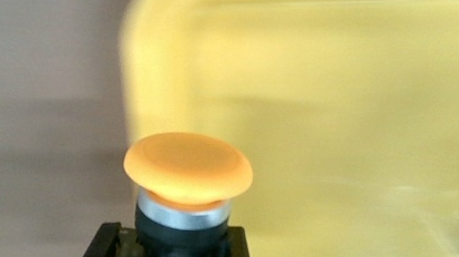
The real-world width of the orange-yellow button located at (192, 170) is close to 0.040 m.
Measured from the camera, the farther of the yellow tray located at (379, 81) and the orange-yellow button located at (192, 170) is the yellow tray.
